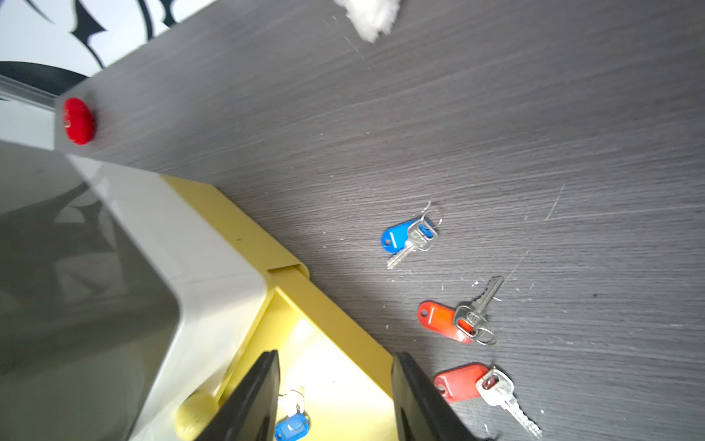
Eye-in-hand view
Operator: Position of the red tag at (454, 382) w.r.t. the fingertips, camera axes x right, y down, z forward, in centimetres.
Robot: (9.5, 7.6, 11.4)
Operator: With x right, y down, z forward as the camera axes, give the position of the blue-tagged key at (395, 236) relative to the gripper's fingertips in centimetres.
Robot: (5.1, -3.8, 14.0)
